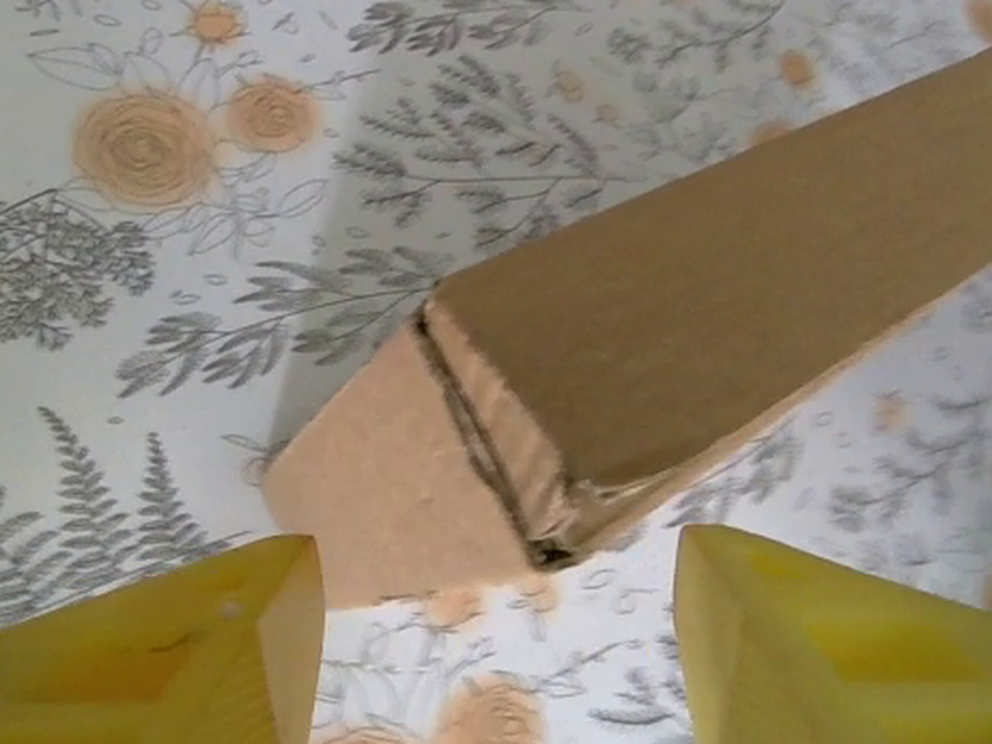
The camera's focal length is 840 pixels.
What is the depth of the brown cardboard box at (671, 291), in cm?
12.8
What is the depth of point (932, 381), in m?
0.350
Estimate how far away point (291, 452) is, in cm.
19.3
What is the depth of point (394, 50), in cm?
30.7
